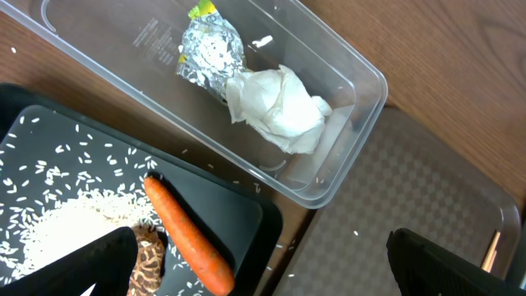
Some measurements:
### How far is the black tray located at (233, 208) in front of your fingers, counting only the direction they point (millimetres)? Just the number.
158

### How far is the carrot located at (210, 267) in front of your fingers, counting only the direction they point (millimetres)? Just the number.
106

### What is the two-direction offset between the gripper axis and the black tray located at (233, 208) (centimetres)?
left by 3.4 and down by 11.2

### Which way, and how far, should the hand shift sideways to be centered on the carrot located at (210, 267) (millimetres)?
left by 51

